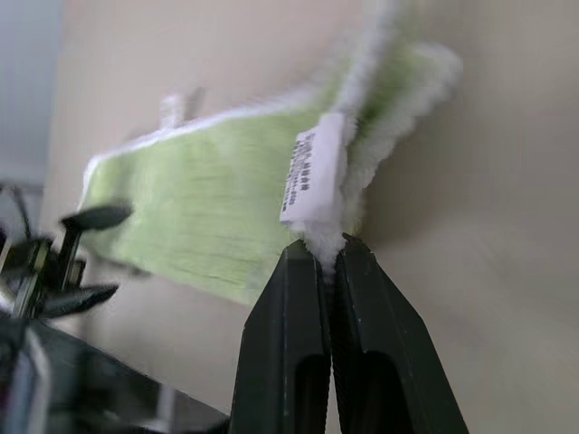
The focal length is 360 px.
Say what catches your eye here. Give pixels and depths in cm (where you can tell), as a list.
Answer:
- white label (308, 176): 9.2 cm
- towel (208, 198)

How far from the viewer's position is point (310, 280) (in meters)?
0.071

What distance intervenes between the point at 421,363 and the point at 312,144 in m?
0.060

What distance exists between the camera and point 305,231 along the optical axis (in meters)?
0.084

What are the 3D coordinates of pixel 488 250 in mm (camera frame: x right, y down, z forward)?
(66, 11, 115)

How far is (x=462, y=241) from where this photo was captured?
0.120 meters

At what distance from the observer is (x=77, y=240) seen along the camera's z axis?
333mm

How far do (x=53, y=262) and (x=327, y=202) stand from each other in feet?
1.043

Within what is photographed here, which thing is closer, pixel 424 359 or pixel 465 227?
pixel 424 359

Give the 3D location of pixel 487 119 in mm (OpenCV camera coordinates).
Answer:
(66, -32, 115)

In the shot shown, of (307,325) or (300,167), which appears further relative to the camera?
(300,167)

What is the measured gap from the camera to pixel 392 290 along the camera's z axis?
7.0 cm

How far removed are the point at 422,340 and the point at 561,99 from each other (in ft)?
0.298

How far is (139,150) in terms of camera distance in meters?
0.317

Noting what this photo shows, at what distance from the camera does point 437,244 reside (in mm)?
124

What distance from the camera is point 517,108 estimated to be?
111 mm
